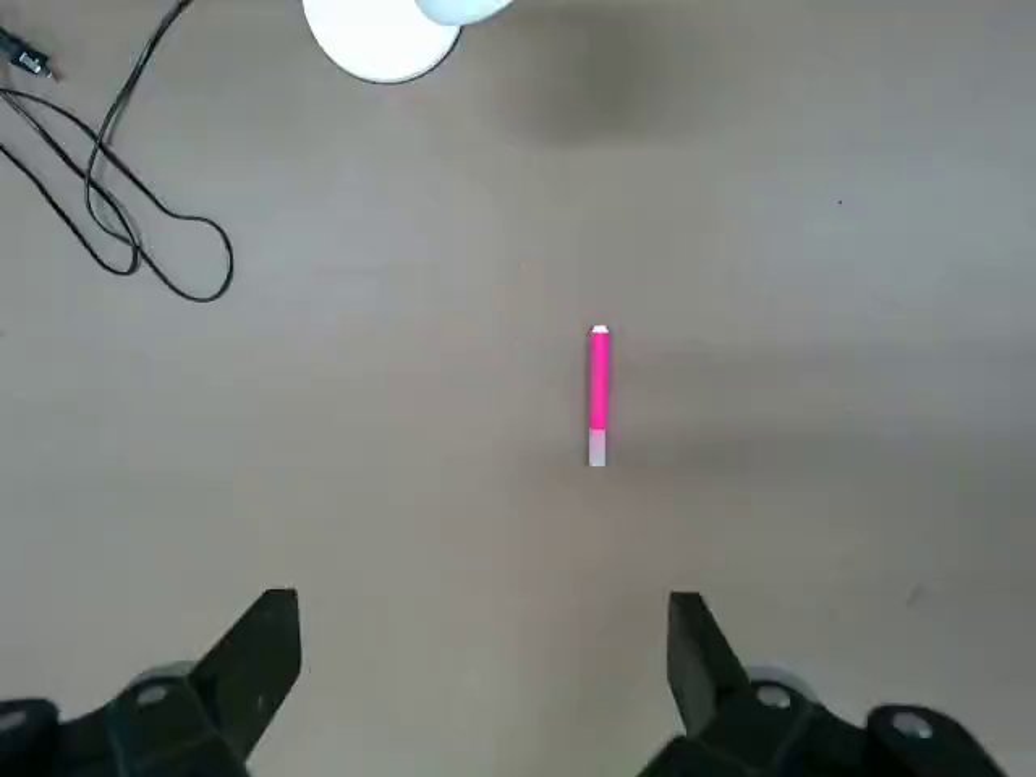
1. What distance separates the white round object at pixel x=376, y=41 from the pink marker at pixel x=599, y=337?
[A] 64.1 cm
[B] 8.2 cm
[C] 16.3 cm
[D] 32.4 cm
[D] 32.4 cm
